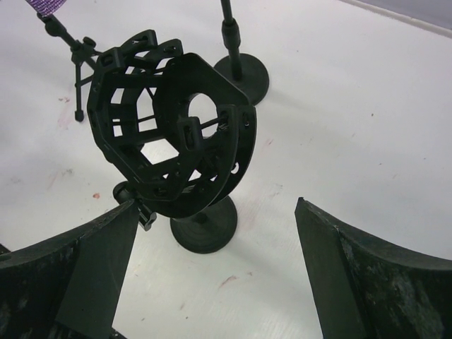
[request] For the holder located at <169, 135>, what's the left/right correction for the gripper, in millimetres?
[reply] Left by 35 millimetres
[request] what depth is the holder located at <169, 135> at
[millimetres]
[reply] 199 millimetres
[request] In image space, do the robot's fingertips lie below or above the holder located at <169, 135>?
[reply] Below
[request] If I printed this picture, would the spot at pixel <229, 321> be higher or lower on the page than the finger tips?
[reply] Lower
